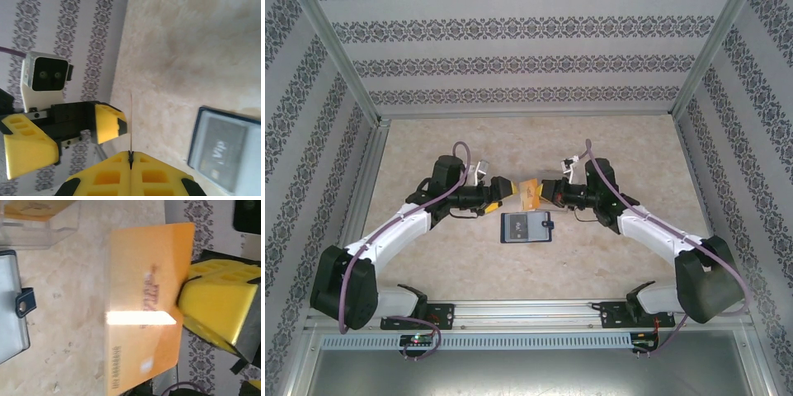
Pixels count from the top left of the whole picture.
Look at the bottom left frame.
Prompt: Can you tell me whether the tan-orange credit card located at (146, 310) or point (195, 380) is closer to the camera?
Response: the tan-orange credit card located at (146, 310)

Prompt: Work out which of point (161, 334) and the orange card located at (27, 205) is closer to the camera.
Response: point (161, 334)

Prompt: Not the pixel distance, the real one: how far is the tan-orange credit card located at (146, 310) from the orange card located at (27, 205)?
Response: 6.9 in

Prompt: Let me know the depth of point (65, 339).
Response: 13.9 in

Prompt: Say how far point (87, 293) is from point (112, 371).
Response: 10.6 in

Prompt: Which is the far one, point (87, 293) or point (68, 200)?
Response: point (87, 293)

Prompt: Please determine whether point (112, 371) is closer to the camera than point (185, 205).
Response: yes

